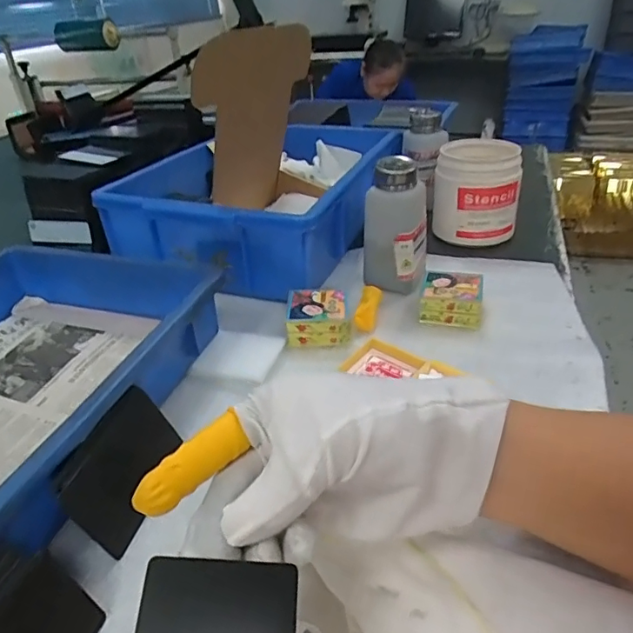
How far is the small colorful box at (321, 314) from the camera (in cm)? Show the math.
Edge pixels: (285, 322), (350, 322)
True span ≈ 5.9 cm
Apparent span = 350 - 285 = 65 px
Focal length ≈ 530 px
Distance from the camera = focal length · true span / apparent span = 530 · 5.9 / 65 = 48.1 cm
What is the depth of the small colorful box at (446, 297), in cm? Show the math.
Edge pixels: (420, 300), (482, 300)
True span ≈ 5.9 cm
Apparent span = 482 - 420 = 62 px
Distance from the camera = focal length · true span / apparent span = 530 · 5.9 / 62 = 50.4 cm
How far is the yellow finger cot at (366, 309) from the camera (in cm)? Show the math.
Edge pixels: (372, 285), (362, 333)
True span ≈ 4.6 cm
Apparent span = √((372 - 362)² + (333 - 285)²) = 49 px
Distance from the camera = focal length · true span / apparent span = 530 · 4.6 / 49 = 49.8 cm
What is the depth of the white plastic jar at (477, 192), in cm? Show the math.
Edge pixels: (477, 138), (477, 247)
True span ≈ 13.0 cm
Apparent span = 247 - 138 = 109 px
Distance from the camera = focal length · true span / apparent span = 530 · 13.0 / 109 = 63.2 cm
